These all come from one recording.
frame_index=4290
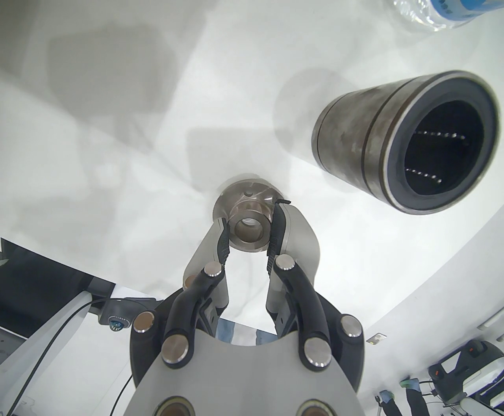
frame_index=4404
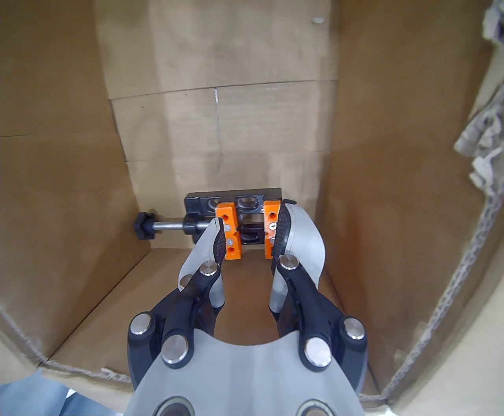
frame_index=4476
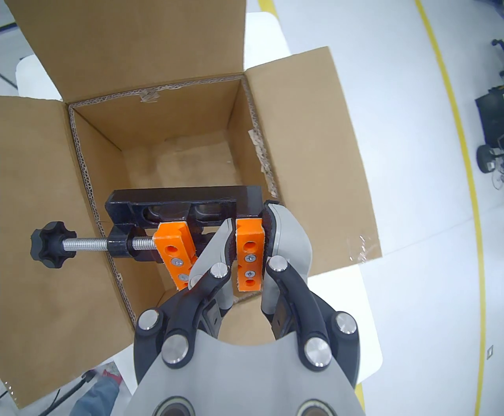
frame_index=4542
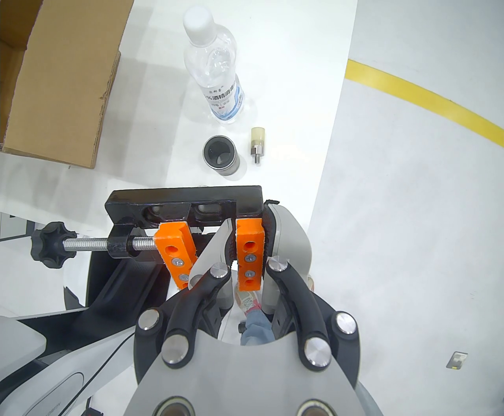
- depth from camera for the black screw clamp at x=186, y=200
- 4.7 inches
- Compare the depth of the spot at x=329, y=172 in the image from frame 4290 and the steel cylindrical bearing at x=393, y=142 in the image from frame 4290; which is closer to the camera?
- The steel cylindrical bearing at x=393, y=142 in the image from frame 4290
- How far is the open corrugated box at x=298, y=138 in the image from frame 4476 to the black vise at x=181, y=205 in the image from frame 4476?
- 7.9 inches
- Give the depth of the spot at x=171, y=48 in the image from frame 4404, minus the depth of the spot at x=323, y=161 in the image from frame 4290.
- 1.7 inches
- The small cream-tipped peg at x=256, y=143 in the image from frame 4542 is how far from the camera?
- 13.3 inches
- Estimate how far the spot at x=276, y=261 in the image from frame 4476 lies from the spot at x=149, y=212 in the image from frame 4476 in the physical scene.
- 3.6 inches
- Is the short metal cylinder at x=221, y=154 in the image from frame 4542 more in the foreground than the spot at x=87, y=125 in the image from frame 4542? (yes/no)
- No
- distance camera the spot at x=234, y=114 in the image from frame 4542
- 12.9 inches
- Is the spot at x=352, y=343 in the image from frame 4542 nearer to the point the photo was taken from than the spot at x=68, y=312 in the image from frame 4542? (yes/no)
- Yes
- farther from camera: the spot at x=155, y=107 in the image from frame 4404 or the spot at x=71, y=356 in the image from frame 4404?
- The spot at x=155, y=107 in the image from frame 4404
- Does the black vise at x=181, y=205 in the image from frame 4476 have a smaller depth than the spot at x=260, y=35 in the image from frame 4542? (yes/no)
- Yes
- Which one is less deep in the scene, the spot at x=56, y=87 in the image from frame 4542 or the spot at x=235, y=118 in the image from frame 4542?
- The spot at x=56, y=87 in the image from frame 4542
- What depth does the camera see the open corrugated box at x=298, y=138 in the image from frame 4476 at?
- 10.1 inches
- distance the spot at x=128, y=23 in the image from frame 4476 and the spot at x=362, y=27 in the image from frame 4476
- 70.6 inches
